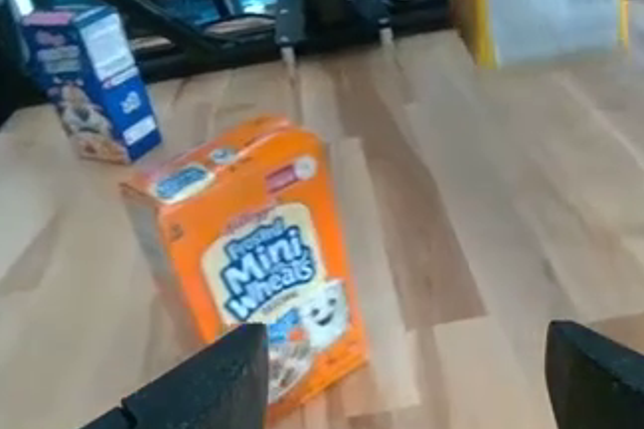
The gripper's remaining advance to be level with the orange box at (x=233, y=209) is 14 cm.
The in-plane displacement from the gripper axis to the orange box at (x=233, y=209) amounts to 6 cm left and 2 cm down.
